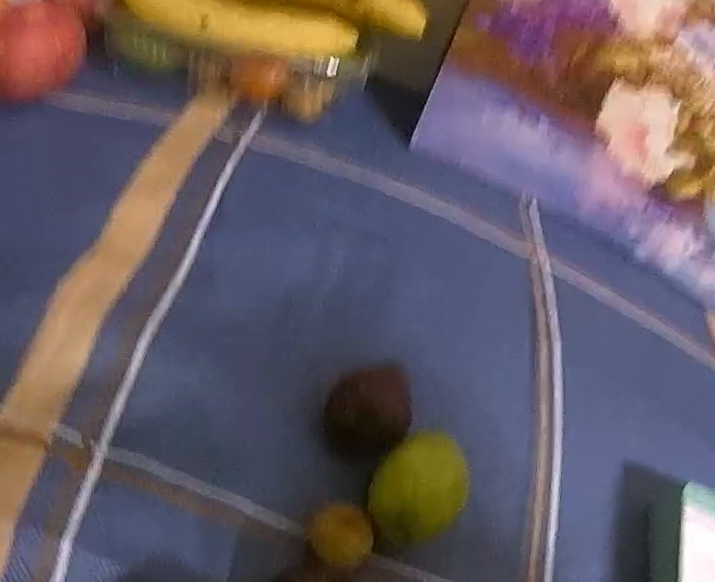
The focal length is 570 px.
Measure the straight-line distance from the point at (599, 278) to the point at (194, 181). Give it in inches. 10.7
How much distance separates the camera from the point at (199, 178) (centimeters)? 30.1
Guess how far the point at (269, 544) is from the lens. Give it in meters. 0.187
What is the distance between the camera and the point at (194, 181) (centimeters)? 29.8
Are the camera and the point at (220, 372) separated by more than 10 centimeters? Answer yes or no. yes
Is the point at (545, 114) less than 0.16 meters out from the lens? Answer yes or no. no
